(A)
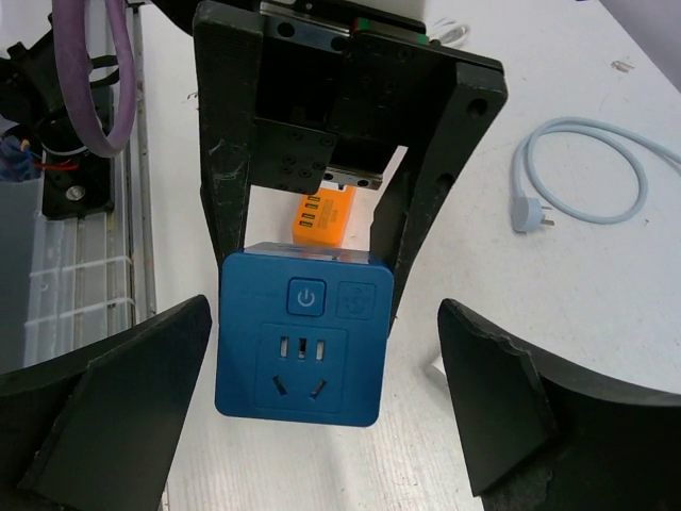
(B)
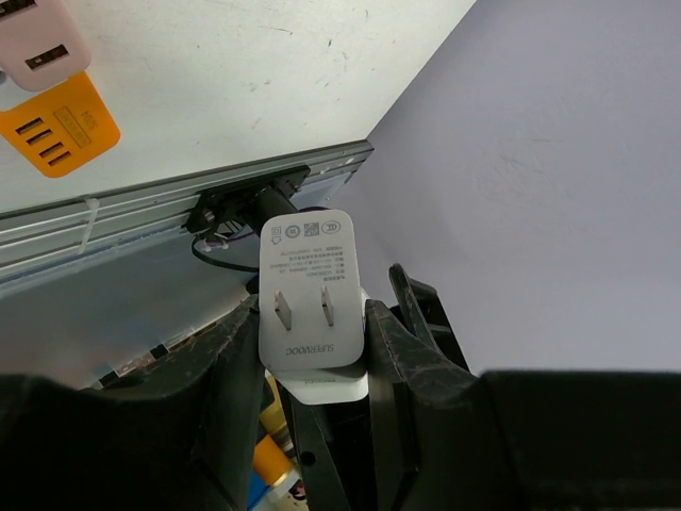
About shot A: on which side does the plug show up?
right
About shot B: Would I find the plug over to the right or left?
left
